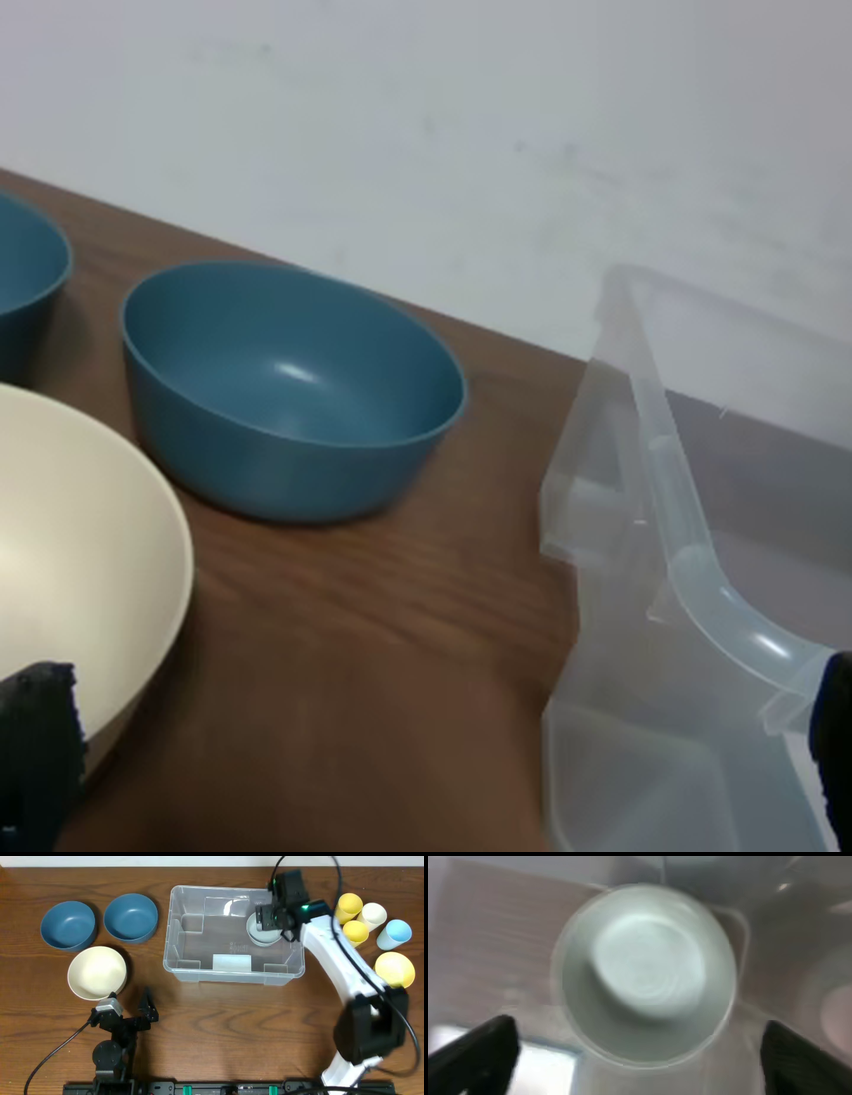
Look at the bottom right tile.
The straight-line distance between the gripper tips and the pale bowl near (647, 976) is 5.8 inches.
